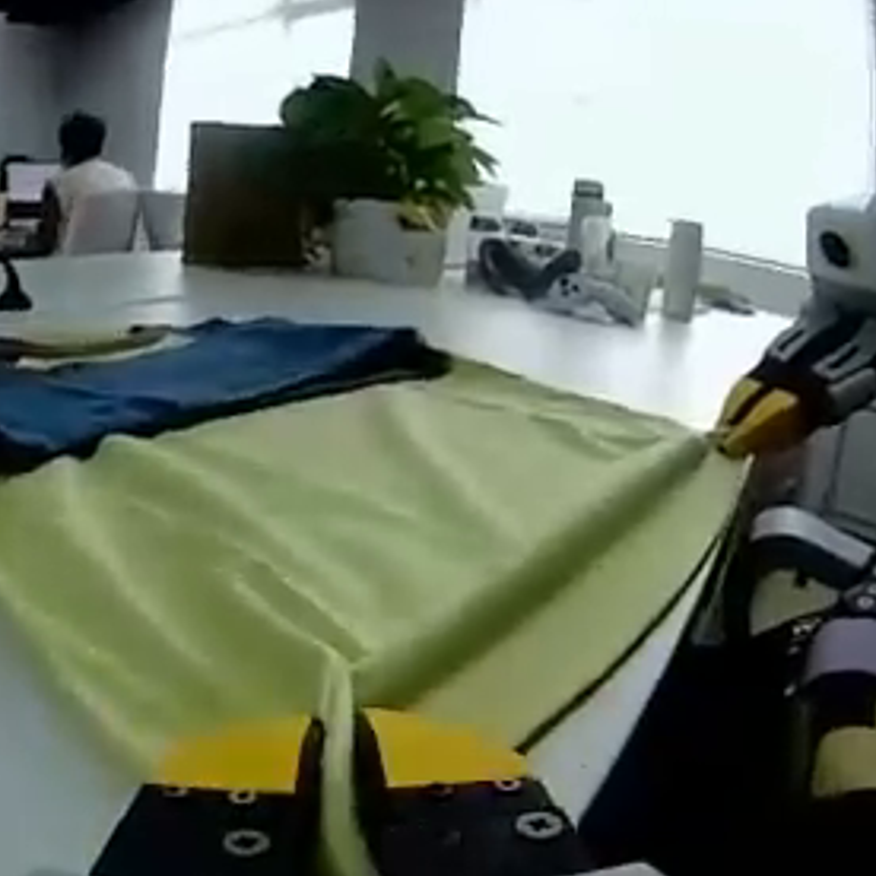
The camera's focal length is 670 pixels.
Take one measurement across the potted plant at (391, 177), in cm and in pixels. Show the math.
True size ~ 32.0 cm
Edge pixels: (303, 196), (490, 156)
Apparent size = sqrt((490 - 303)**2 + (196 - 156)**2) = 191 px
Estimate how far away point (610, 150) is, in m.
2.345
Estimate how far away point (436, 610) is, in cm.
15.9
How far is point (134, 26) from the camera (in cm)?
424.1
